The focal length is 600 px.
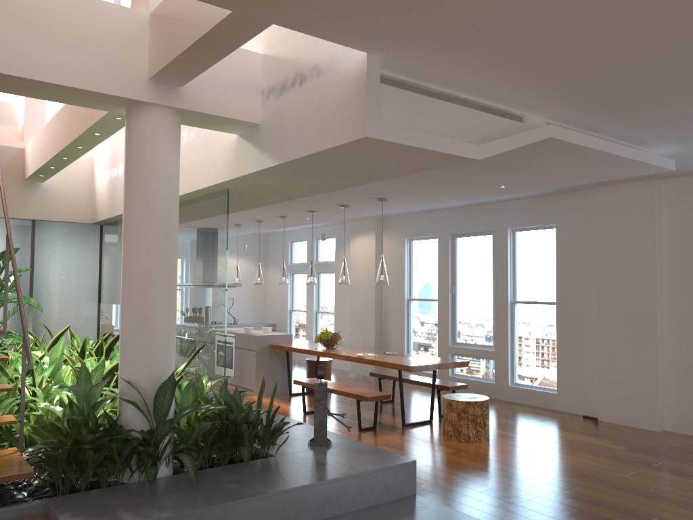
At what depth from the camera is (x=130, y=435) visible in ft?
11.4

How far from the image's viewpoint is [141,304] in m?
3.53

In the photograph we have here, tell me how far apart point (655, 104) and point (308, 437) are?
132 inches

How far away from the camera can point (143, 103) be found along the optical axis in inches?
141

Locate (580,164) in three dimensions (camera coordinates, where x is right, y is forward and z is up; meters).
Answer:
(1.93, 4.97, 0.79)

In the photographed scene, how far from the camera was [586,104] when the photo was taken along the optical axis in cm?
395

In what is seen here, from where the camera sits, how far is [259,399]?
158 inches

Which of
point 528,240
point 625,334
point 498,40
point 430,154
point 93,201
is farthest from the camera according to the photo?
point 528,240

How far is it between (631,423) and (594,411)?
52 centimetres

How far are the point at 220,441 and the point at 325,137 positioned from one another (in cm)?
199

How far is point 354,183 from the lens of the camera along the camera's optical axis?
448 centimetres

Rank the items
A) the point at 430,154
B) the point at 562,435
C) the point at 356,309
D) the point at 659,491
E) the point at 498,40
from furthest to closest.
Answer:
the point at 356,309
the point at 562,435
the point at 659,491
the point at 430,154
the point at 498,40

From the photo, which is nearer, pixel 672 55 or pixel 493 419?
pixel 672 55

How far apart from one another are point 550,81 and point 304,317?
30.4 ft

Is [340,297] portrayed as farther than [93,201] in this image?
Yes

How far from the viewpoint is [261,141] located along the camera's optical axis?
3.99 meters

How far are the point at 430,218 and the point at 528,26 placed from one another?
662cm

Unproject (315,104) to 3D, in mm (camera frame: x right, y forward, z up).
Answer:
(-183, 3493, 904)

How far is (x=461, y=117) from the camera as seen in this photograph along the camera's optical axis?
147 inches

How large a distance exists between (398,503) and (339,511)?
42 cm

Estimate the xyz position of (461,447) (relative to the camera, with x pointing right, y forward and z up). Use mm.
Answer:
(1085, 5675, -1770)

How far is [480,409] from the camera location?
588 centimetres

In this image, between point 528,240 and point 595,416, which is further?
point 528,240
